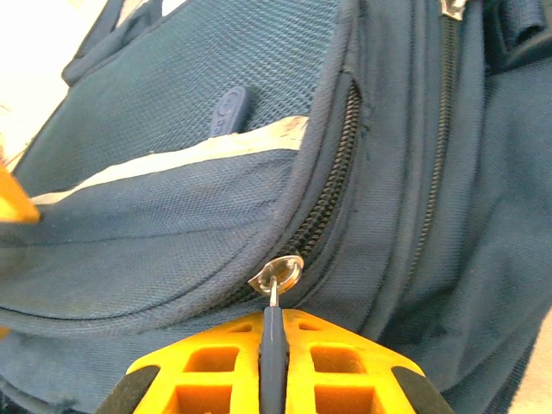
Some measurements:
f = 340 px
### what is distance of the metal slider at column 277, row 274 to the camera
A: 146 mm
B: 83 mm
B: 83 mm

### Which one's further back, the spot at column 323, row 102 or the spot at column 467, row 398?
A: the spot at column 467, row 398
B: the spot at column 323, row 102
A: the spot at column 467, row 398

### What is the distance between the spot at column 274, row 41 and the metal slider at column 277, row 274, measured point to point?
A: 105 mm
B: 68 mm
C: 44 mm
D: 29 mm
B: 68 mm

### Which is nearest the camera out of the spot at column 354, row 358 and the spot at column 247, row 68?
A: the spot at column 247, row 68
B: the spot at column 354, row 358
B: the spot at column 354, row 358

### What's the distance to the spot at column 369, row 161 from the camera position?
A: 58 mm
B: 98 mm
B: 98 mm

